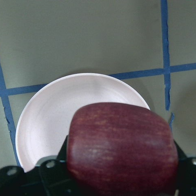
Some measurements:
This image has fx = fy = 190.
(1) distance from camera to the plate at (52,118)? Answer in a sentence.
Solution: The estimated depth of the plate at (52,118) from the camera is 28.5 cm.
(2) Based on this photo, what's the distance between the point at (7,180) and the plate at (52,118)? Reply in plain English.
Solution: Straight-line distance, the point at (7,180) to the plate at (52,118): 19.0 cm.
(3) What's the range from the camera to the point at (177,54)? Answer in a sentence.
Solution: The estimated depth of the point at (177,54) from the camera is 28.2 cm.
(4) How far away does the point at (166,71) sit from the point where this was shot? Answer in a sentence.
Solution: The point at (166,71) appears at a camera distance of 28.6 cm.
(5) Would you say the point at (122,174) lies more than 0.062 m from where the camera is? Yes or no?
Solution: yes
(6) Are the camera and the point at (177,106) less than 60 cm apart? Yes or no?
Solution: yes
